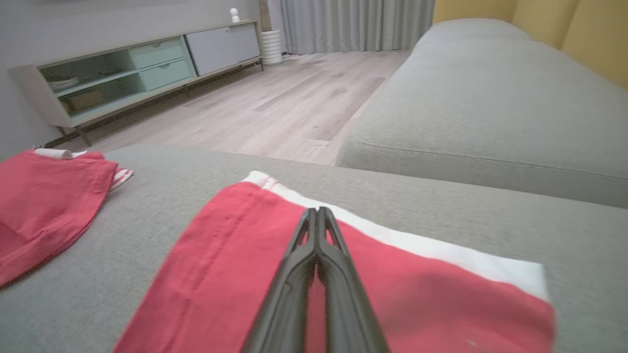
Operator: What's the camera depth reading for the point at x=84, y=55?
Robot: about 1.38 m
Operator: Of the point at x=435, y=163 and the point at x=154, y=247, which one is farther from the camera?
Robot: the point at x=435, y=163
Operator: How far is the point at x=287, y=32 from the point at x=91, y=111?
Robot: about 2.73 m
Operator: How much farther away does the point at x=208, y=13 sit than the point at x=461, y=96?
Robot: about 1.86 m
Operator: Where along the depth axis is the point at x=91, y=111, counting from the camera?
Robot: about 1.49 m
